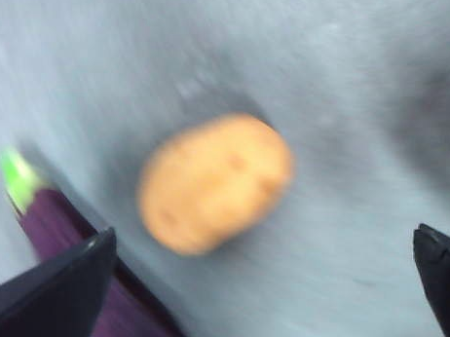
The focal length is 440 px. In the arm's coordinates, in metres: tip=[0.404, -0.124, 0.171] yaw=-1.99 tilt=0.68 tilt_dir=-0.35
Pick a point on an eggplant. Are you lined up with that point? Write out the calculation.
Eggplant: pixel (131, 324)
Spot straight below the gripper: (280, 271)
Error right in the picture ~ -0.080 m
Error up in the picture ~ -0.029 m
Picture right, in the arm's axes = (cos(yaw), sin(yaw)) = (cos(-1.99), sin(-1.99)) = (-0.407, -0.913)
Picture up, in the arm's axes = (-sin(yaw), cos(yaw)) = (0.913, -0.407)
Move = error right * picture right + error up * picture up = -0.080 * (-0.407, -0.913) + (-0.029) * (0.913, -0.407) = (0.006, 0.085) m
Target = tip + move = (0.404, -0.124) + (0.006, 0.085) = (0.410, -0.039) m
Length of the move = sqrt(0.006**2 + 0.085**2) = 0.085 m
Lined up (within 0.02 m)? 0.085 >= 0.02, so no
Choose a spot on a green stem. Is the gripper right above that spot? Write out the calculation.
Green stem: pixel (16, 172)
Spot straight below the gripper: (280, 271)
Error right in the picture ~ -0.158 m
Error up in the picture ~ 0.058 m
Picture right, in the arm's axes = (cos(yaw), sin(yaw)) = (cos(-1.99), sin(-1.99)) = (-0.407, -0.913)
Picture up, in the arm's axes = (-sin(yaw), cos(yaw)) = (0.913, -0.407)
Move = error right * picture right + error up * picture up = -0.158 * (-0.407, -0.913) + 0.058 * (0.913, -0.407) = (0.117, 0.121) m
Target = tip + move = (0.404, -0.124) + (0.117, 0.121) = (0.521, -0.003) m
Length of the move = sqrt(0.117**2 + 0.121**2) = 0.168 m
Lined up (within 0.02 m)? 0.168 >= 0.02, so no
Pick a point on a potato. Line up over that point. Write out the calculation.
Potato: pixel (212, 183)
Spot straight below the gripper: (280, 271)
Error right in the picture ~ -0.034 m
Error up in the picture ~ 0.043 m
Picture right, in the arm's axes = (cos(yaw), sin(yaw)) = (cos(-1.99), sin(-1.99)) = (-0.407, -0.913)
Picture up, in the arm's axes = (-sin(yaw), cos(yaw)) = (0.913, -0.407)
Move = error right * picture right + error up * picture up = -0.034 * (-0.407, -0.913) + 0.043 * (0.913, -0.407) = (0.053, 0.014) m
Target = tip + move = (0.404, -0.124) + (0.053, 0.014) = (0.457, -0.110) m
Length of the move = sqrt(0.053**2 + 0.014**2) = 0.055 m
Lined up to begin with (within 0.02 m)? 0.055 >= 0.02, so no
